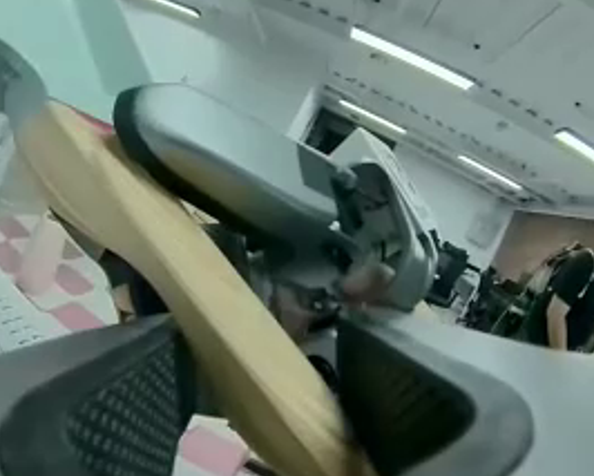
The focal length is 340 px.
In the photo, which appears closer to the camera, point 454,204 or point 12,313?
point 12,313

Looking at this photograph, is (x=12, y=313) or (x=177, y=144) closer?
(x=177, y=144)

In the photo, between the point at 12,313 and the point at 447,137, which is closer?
the point at 12,313

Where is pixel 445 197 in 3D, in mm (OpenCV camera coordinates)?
(2415, -577, 5287)

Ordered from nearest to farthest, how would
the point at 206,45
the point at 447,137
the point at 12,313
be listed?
the point at 12,313 → the point at 206,45 → the point at 447,137

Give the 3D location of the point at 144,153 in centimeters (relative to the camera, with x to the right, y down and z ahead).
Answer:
(-3.7, -2.0, 7.5)

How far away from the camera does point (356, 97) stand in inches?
177.72

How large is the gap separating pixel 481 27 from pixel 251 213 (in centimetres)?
322.7

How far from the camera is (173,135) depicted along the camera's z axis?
73mm

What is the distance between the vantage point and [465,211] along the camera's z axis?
531.5 cm

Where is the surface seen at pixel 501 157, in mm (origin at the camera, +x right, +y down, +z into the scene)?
(3167, -1095, 4713)

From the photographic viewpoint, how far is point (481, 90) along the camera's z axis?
334.6 centimetres

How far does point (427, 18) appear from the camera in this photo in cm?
253.2

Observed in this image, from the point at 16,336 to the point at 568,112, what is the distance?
429.5 cm

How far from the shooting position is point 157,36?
12.970 feet

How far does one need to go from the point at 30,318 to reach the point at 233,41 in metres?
4.620

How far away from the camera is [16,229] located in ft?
1.792

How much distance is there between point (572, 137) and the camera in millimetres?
2607

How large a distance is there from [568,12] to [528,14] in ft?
1.020

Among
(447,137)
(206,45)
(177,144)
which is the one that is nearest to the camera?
(177,144)

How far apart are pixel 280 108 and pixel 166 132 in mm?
4456

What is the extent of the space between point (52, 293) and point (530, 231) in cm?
649.1

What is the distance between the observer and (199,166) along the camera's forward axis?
0.081 m
